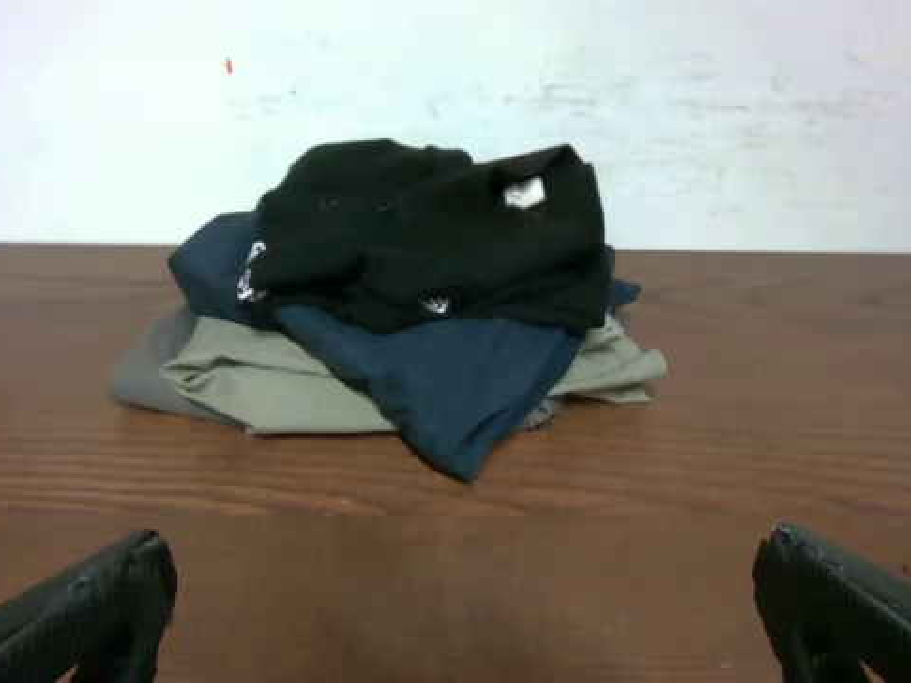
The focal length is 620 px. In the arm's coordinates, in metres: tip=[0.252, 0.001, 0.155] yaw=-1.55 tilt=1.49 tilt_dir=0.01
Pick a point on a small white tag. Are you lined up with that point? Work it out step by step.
Small white tag: pixel (524, 192)
Where the gripper would land if it went straight down: below the picture
Gap right in the picture ≈ 0.043 m
Gap up in the picture ≈ 0.353 m
Picture right, in the arm's axes = (cos(yaw), sin(yaw)) = (cos(-1.55), sin(-1.55)) = (0.021, -1.000)
Picture up, in the arm's axes = (-sin(yaw), cos(yaw)) = (1.000, 0.021)
Move = gap right × picture right + gap up × picture up = 0.043 × (0.021, -1.000) + 0.353 × (1.000, 0.021) = (0.354, -0.036) m
New position = tip + move = (0.252, 0.001) + (0.354, -0.036) = (0.606, -0.035) m
Length of the move = √(0.354² + (-0.036)²) = 0.356 m
Lined up (within 0.02 m)? 0.356 ≥ 0.02, so no
